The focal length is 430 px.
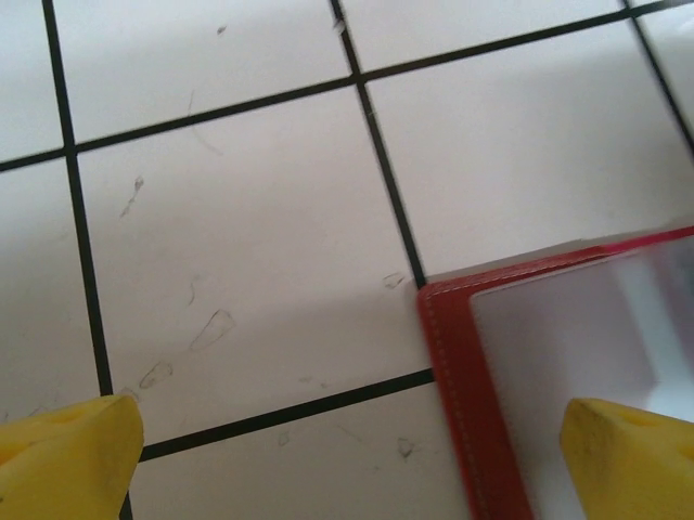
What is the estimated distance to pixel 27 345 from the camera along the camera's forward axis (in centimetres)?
12.9

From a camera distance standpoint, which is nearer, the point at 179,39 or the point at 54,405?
the point at 54,405

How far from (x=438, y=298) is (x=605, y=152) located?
0.075 meters

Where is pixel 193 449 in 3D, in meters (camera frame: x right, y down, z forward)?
(-0.044, 0.054, 0.123)

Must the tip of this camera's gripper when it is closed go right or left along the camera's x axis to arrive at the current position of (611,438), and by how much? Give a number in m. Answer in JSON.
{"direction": "right", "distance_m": 0.047}

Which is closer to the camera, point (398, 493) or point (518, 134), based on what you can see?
point (398, 493)

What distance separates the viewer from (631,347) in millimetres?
127

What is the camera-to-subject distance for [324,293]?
132mm

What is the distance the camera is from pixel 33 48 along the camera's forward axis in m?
0.150

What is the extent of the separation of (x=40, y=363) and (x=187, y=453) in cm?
5.3

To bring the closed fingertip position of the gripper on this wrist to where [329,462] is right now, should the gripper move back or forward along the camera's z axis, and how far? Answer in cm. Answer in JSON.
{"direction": "forward", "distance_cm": 2.9}

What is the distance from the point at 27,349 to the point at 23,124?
7.6cm

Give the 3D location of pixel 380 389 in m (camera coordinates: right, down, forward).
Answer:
(0.010, 0.037, 0.126)

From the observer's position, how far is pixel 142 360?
128 millimetres

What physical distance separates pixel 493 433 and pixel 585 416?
0.042m

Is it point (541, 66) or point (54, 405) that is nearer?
point (54, 405)

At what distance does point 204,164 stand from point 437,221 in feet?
0.256

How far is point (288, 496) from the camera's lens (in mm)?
121

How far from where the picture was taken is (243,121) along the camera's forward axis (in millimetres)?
143

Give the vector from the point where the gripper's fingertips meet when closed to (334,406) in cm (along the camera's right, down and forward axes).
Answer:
(-0.4, 0.8, 3.2)

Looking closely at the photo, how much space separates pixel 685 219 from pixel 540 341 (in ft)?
0.207

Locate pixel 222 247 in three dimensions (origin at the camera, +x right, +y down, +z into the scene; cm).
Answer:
(-3.8, -0.5, 13.5)

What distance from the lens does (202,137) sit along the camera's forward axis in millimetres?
142

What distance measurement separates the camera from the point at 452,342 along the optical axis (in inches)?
5.04

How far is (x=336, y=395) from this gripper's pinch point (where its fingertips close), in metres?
0.033
